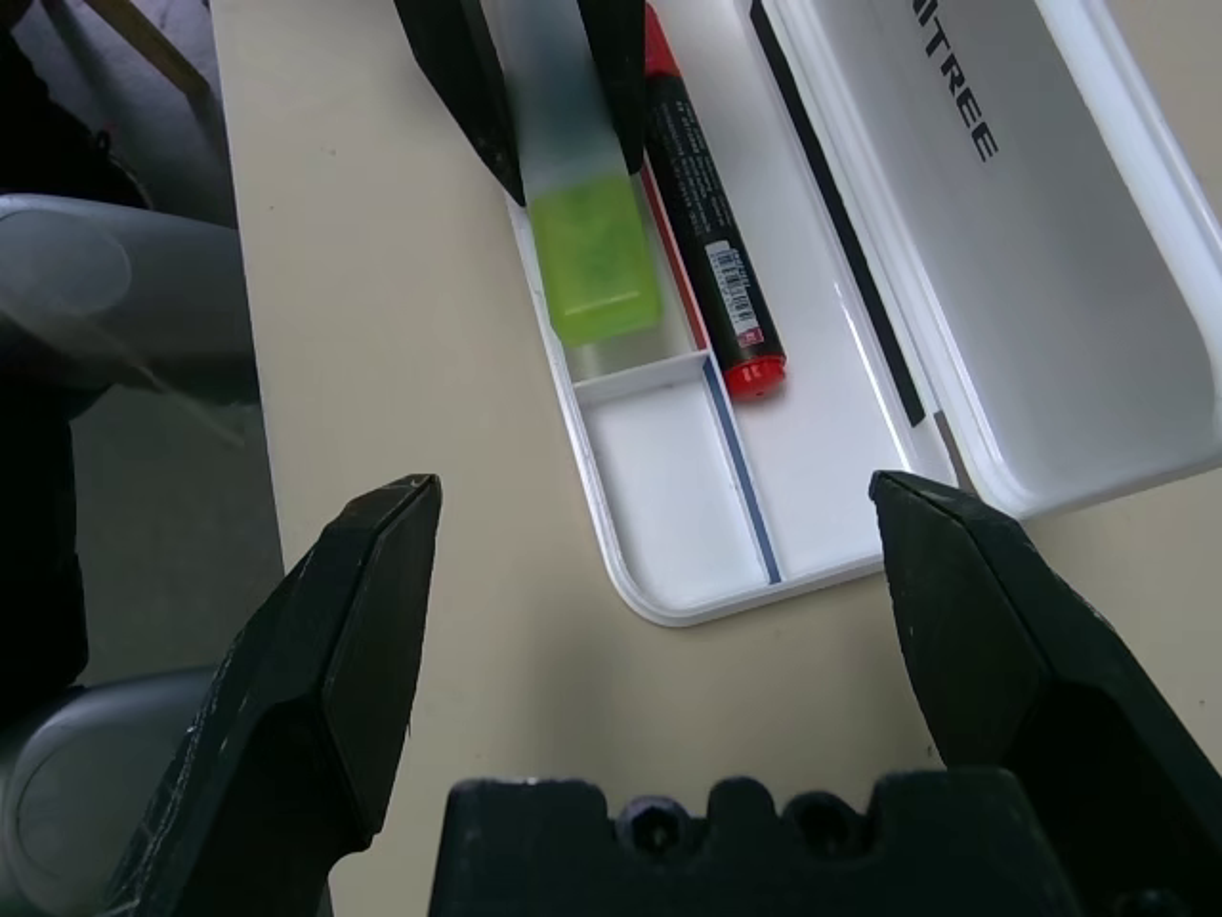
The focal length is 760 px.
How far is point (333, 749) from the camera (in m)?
0.077
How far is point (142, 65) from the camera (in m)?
1.213
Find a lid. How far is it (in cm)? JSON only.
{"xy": [1037, 228], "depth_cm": 13.7}
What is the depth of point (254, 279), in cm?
21.3
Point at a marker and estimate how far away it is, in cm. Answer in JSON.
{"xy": [745, 339], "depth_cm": 19.0}
